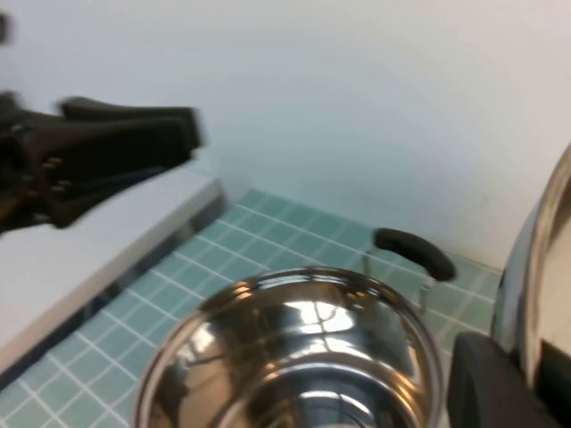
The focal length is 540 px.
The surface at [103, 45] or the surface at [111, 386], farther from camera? surface at [103, 45]
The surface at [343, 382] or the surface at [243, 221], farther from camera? surface at [243, 221]
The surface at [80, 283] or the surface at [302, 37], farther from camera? surface at [80, 283]
